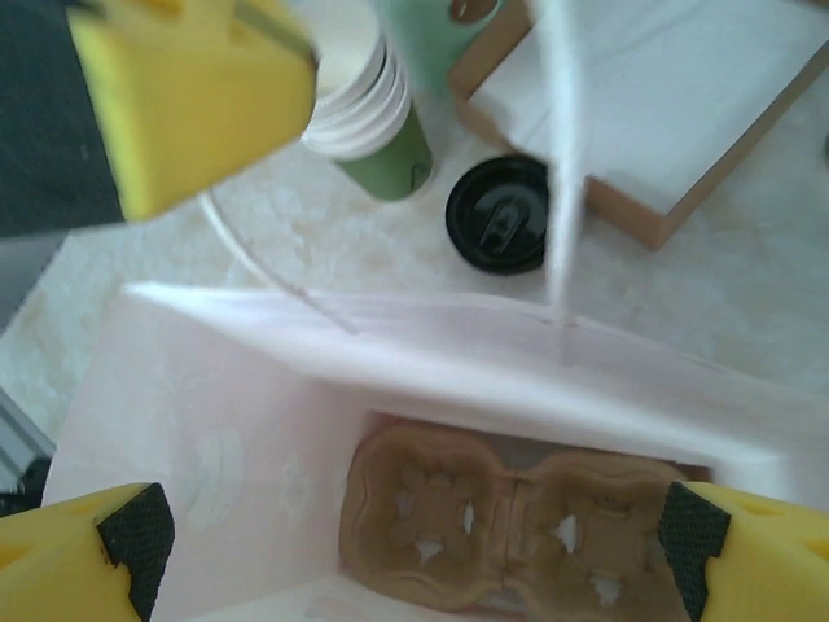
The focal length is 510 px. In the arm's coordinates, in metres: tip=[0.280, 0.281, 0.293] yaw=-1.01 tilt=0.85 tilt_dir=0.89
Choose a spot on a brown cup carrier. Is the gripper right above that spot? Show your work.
Brown cup carrier: pixel (444, 528)
Going straight down, the gripper lands at: (548, 498)
Gap right in the image ≈ -0.072 m
Gap up in the image ≈ -0.019 m
Image right, in the arm's axes = (cos(yaw), sin(yaw)) = (cos(-1.01), sin(-1.01)) = (0.532, -0.847)
Image up, in the arm's axes = (-sin(yaw), cos(yaw)) = (0.847, 0.532)
Move = gap right * image right + gap up * image up = -0.072 * (0.532, -0.847) + (-0.019) * (0.847, 0.532) = (-0.054, 0.051) m
New position = tip + move = (0.280, 0.281) + (-0.054, 0.051) = (0.226, 0.332) m
Distance to move = sqrt((-0.054)^2 + 0.051^2) = 0.074 m
Lined up (within 0.02 m)? 0.074 >= 0.02, so no
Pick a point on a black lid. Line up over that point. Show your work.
Black lid: pixel (496, 207)
Going straight down, the gripper lands at: (548, 498)
Gap right in the image ≈ -0.023 m
Gap up in the image ≈ 0.213 m
Image right, in the arm's axes = (cos(yaw), sin(yaw)) = (cos(-1.01), sin(-1.01)) = (0.532, -0.847)
Image up, in the arm's axes = (-sin(yaw), cos(yaw)) = (0.847, 0.532)
Move = gap right * image right + gap up * image up = -0.023 * (0.532, -0.847) + 0.213 * (0.847, 0.532) = (0.168, 0.133) m
New position = tip + move = (0.280, 0.281) + (0.168, 0.133) = (0.448, 0.414) m
Distance to move = sqrt(0.168^2 + 0.133^2) = 0.214 m
Lined up to begin with (within 0.02 m)? 0.214 >= 0.02, so no
